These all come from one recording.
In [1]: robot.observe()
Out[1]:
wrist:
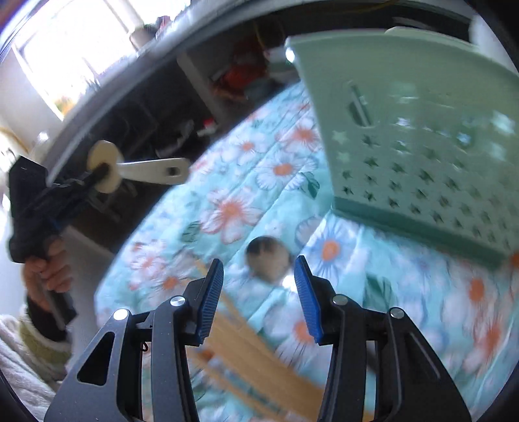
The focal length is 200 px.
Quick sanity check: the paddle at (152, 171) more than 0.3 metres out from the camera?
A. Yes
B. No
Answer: B.
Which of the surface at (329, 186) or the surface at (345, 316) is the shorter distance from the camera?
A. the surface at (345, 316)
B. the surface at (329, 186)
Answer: A.
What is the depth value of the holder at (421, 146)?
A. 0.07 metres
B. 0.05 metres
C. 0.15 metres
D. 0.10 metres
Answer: A.
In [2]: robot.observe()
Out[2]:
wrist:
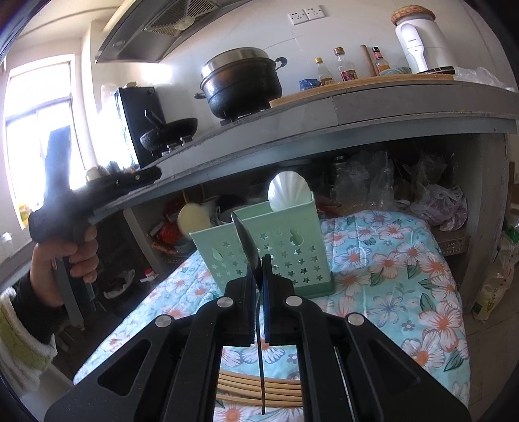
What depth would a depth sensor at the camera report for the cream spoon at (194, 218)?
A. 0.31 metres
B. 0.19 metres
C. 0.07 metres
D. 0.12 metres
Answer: A.
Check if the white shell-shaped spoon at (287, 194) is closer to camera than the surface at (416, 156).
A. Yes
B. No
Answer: A.
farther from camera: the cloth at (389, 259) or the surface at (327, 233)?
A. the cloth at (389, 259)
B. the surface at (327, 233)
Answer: B.
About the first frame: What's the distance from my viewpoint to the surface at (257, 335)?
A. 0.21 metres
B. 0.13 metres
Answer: B.
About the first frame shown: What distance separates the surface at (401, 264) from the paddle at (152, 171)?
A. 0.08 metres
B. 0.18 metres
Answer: B.
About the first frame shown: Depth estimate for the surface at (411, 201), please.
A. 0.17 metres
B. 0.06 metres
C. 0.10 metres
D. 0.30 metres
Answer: C.
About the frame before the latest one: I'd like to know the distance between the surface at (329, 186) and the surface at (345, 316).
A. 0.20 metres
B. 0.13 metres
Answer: B.
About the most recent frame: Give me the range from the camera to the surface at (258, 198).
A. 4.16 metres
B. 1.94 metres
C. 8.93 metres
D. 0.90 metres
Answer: D.
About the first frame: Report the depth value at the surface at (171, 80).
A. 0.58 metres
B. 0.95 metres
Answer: B.
